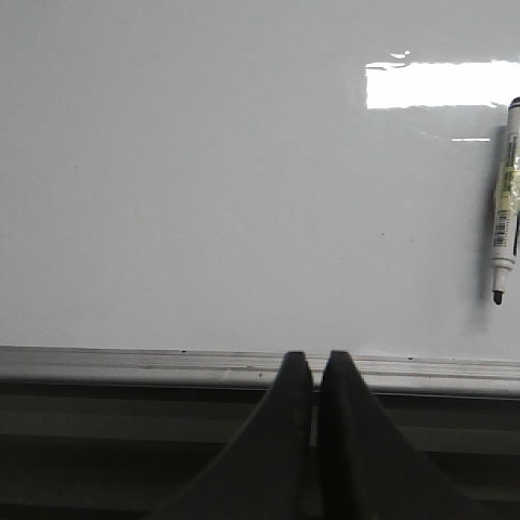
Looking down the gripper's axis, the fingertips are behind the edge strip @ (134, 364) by 0.181 m.
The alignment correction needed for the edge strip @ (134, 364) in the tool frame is 0.108 m left and 0.113 m down.
